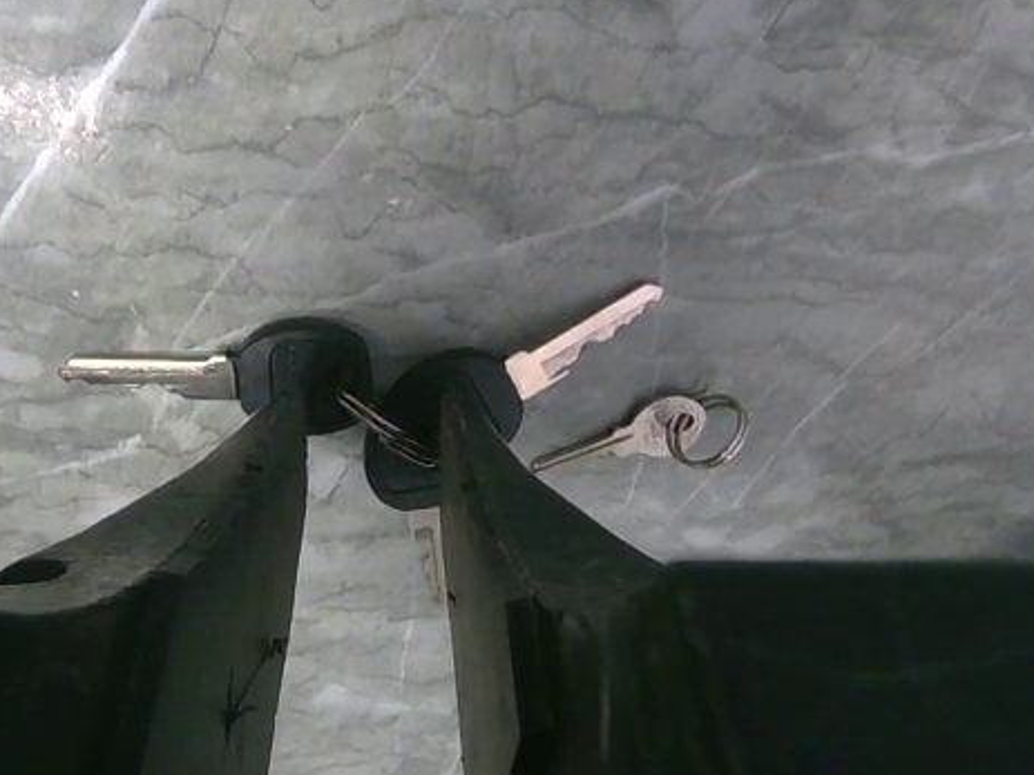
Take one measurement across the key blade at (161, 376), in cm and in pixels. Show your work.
True size ≈ 3.1 cm
Opposite edges: (61, 376), (235, 376)
Size in the image = 235 - 61 = 174 px
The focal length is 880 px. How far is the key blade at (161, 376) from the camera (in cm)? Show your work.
Distance from the camera = focal length · true size / size in the image = 880 · 3.1 / 174 = 15.7 cm
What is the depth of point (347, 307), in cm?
15.4
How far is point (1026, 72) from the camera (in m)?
0.14
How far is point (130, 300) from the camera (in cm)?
15.0
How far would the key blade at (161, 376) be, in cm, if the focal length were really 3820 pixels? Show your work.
Distance from the camera = focal length · true size / size in the image = 3820 · 3.1 / 174 = 68.1 cm
